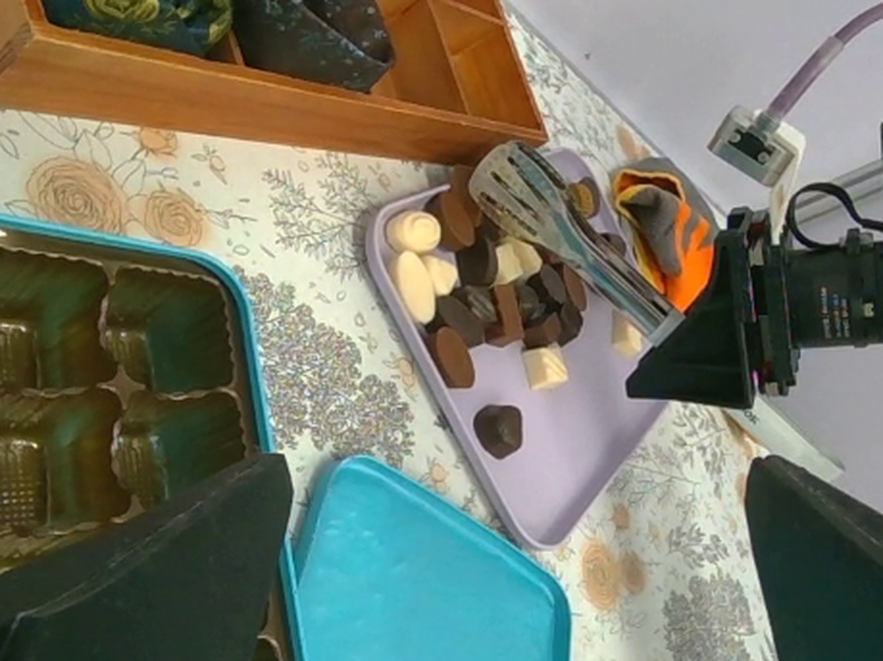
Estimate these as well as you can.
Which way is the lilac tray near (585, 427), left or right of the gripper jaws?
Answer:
right
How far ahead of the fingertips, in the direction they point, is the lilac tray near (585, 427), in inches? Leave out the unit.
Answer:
10.1
